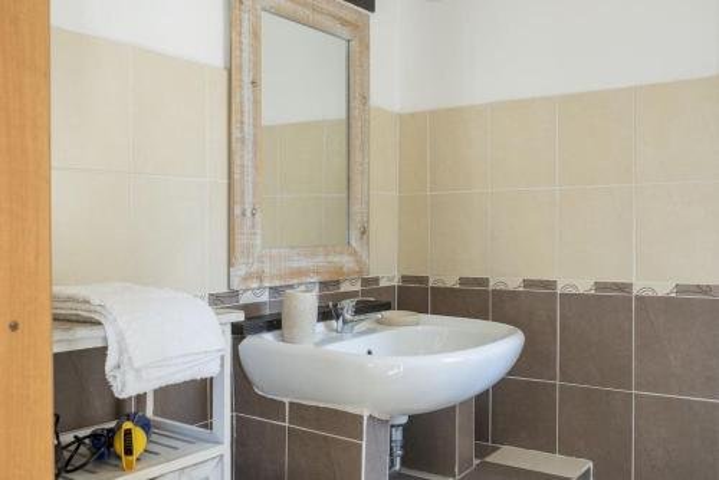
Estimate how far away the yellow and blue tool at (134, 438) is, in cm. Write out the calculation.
Opposite edges: (135, 413), (125, 470)
Physical size parallel to the image plane: about 11.0 cm
Size in the image = sqrt((135 - 125)^2 + (470 - 413)^2) = 58 px
Focal length: about 700 px
Distance = focal length * physical size / size in the image = 700 * 11.0 / 58 = 132.8 cm
